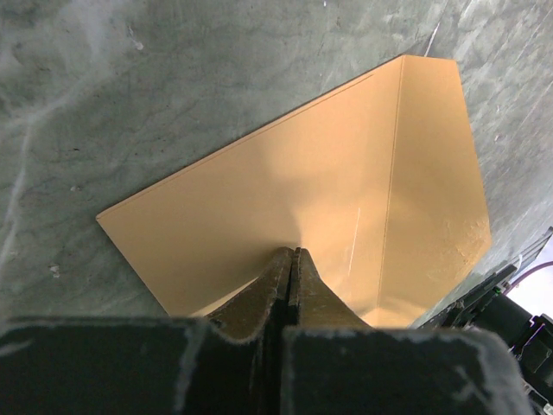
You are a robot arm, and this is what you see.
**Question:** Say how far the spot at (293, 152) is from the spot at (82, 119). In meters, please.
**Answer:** ~0.061 meters

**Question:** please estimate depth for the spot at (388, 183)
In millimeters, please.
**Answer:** ~171 millimeters

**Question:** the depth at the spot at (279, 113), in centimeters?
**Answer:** ~11.1 centimeters

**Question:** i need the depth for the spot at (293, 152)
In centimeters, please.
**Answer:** ~12.2 centimeters

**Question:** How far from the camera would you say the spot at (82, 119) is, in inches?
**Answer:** ~3.2 inches

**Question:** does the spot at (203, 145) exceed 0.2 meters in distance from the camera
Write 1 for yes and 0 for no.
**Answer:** 0

